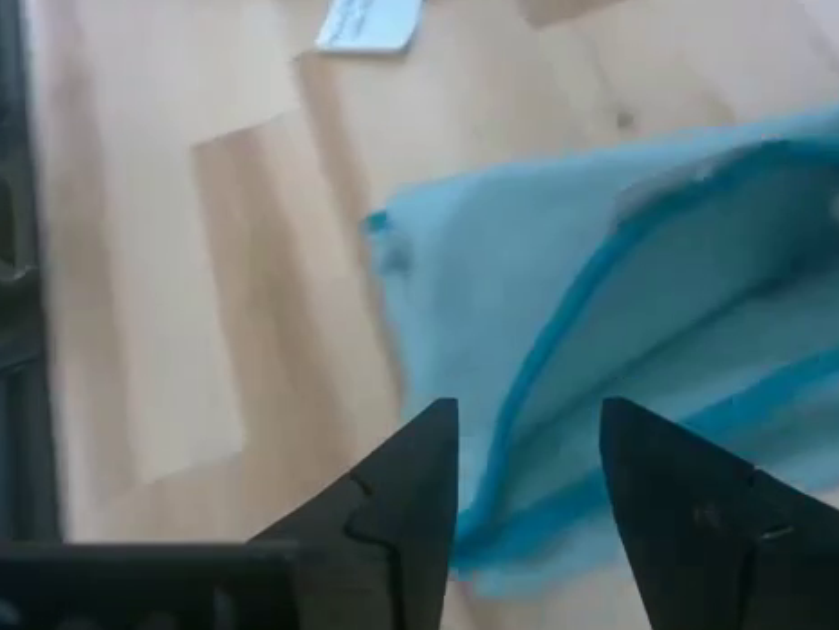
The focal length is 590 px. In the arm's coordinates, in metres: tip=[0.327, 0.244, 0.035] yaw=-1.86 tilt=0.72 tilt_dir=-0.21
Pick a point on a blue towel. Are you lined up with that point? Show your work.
Blue towel: pixel (646, 271)
Spot straight below the gripper: (528, 450)
Error right in the image ≈ 0.031 m
Error up in the image ≈ 0.043 m
Image right, in the arm's axes = (cos(yaw), sin(yaw)) = (cos(-1.86), sin(-1.86)) = (-0.285, -0.958)
Image up, in the arm's axes = (-sin(yaw), cos(yaw)) = (0.958, -0.285)
Move = error right × image right + error up × image up = 0.031 × (-0.285, -0.958) + 0.043 × (0.958, -0.285) = (0.032, -0.042) m
Goal = tip + move = (0.327, 0.244) + (0.032, -0.042) = (0.359, 0.202) m
Distance to move = √(0.032² + (-0.042)²) = 0.053 m
Lined up (within 0.02 m)? 0.053 ≥ 0.02, so no
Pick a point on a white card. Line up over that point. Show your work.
White card: pixel (383, 35)
Spot straight below the gripper: (528, 450)
Error right in the image ≈ -0.050 m
Error up in the image ≈ 0.152 m
Image right, in the arm's axes = (cos(yaw), sin(yaw)) = (cos(-1.86), sin(-1.86)) = (-0.285, -0.958)
Image up, in the arm's axes = (-sin(yaw), cos(yaw)) = (0.958, -0.285)
Move = error right × image right + error up × image up = -0.050 × (-0.285, -0.958) + 0.152 × (0.958, -0.285) = (0.160, 0.005) m
Goal = tip + move = (0.327, 0.244) + (0.160, 0.005) = (0.487, 0.249) m
Distance to move = √(0.160² + 0.005²) = 0.160 m
Lined up already (within 0.02 m)? 0.160 ≥ 0.02, so no
